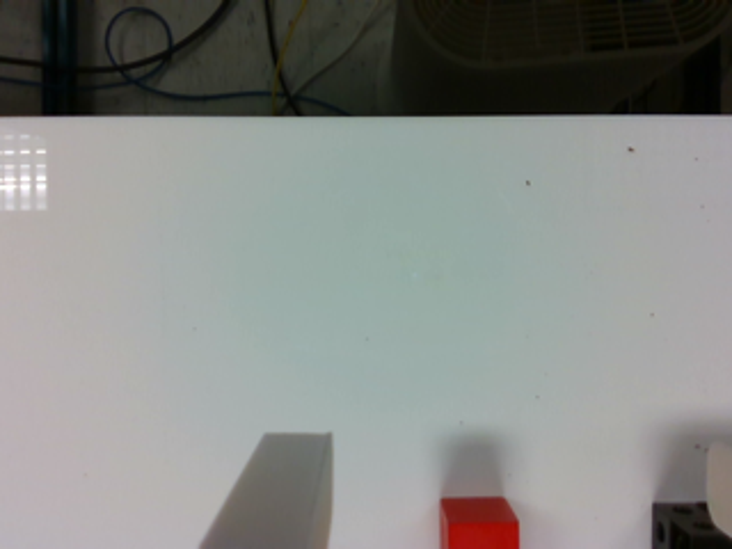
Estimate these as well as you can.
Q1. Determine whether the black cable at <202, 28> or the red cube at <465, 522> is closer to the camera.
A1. the red cube

